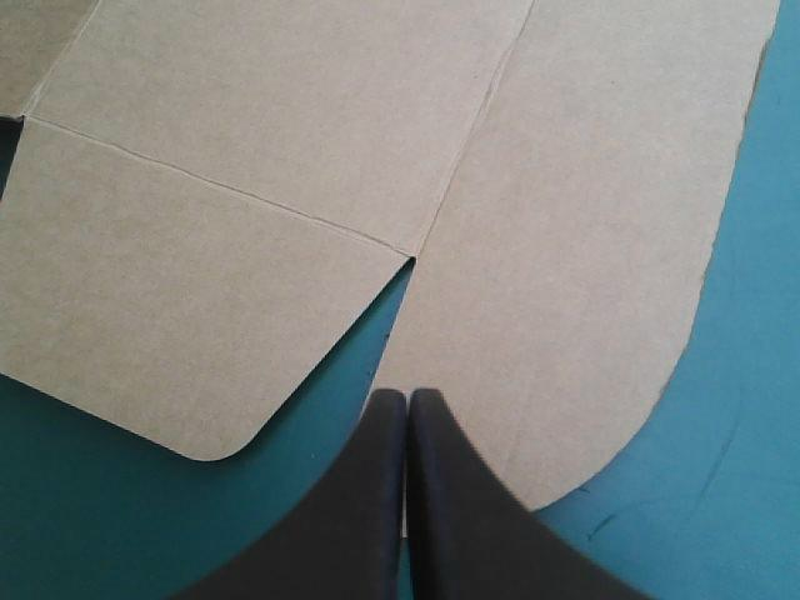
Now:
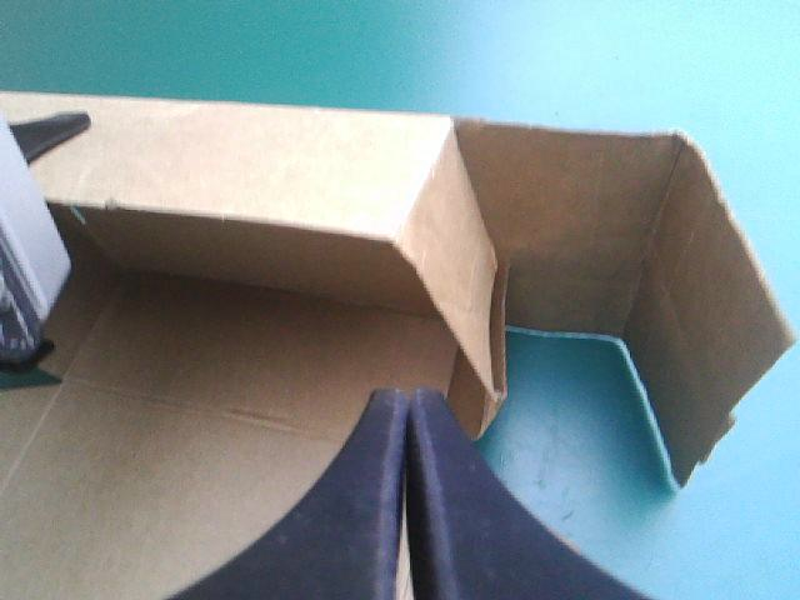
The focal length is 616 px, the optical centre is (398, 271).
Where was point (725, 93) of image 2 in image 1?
out of view
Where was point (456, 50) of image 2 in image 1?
out of view
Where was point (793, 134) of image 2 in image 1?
out of view
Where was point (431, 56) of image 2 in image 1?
out of view
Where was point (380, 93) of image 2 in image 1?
out of view
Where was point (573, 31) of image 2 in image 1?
out of view
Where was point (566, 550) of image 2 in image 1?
on the gripper
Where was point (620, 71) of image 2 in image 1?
out of view
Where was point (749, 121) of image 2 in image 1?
out of view
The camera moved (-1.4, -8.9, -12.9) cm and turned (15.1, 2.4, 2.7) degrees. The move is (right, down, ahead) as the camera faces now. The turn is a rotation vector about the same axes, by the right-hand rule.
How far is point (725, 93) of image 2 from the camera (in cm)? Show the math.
Match in image 1: out of view, so can't triangulate
Depth by eye ≈ 49.4 cm
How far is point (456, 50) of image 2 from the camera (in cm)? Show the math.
Match in image 1: out of view, so can't triangulate
Depth by eye ≈ 56.4 cm
